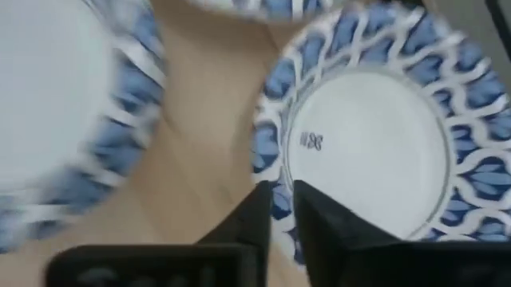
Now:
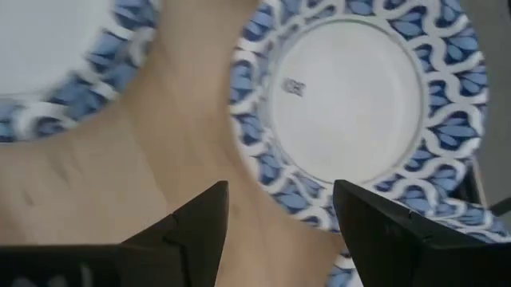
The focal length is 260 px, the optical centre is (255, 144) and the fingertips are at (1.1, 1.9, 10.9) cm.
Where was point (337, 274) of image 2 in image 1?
out of view
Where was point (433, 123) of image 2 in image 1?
[464, 169]
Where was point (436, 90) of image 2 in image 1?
[461, 134]
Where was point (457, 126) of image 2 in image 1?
[493, 173]
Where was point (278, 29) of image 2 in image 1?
[297, 85]
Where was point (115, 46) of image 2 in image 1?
[119, 134]
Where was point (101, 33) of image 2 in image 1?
[102, 121]
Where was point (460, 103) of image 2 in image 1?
[491, 148]
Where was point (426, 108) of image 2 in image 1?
[453, 155]
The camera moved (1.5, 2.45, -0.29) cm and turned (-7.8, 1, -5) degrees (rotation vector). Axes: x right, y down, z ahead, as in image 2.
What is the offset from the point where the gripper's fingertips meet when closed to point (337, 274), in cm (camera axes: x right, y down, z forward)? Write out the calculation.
Same point in image 1: out of view, so can't triangulate
Depth by eye ≈ 19.9 cm
Right of the camera = (x - centre x) × depth / focal length = (337 - 255) × 19.9 / 260 = 6.3 cm
Down from the camera = (y - centre y) × depth / focal length = (274 - 144) × 19.9 / 260 = 9.9 cm
From the fingertips = (right, down, depth) - fingertips = (6.3, 9.9, 19.9) - (1.1, 1.9, 10.9) = (5.2, 8.0, 9.0) cm
Would the fingertips close on that exact spot? no
